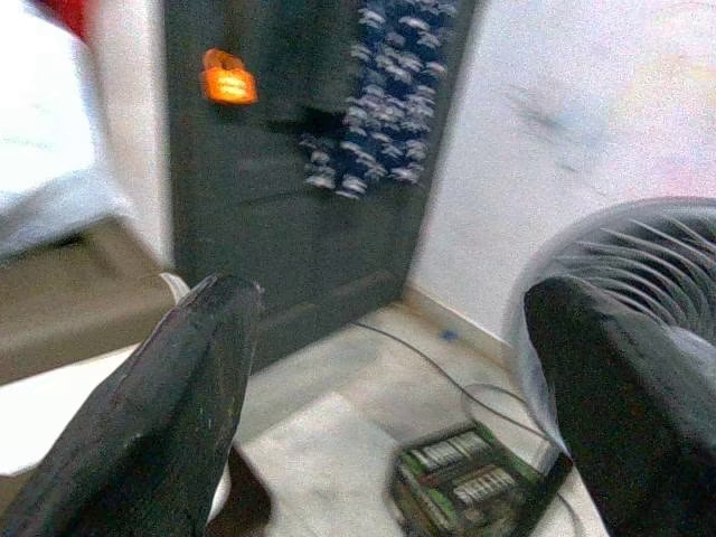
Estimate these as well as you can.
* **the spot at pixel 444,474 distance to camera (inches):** 33.1
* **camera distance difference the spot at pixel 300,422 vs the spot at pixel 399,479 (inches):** 7.3
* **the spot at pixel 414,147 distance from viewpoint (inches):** 43.1
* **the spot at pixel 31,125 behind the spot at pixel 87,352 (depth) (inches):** 1.9
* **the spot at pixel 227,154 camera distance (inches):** 33.7
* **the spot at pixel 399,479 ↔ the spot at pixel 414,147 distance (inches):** 28.7
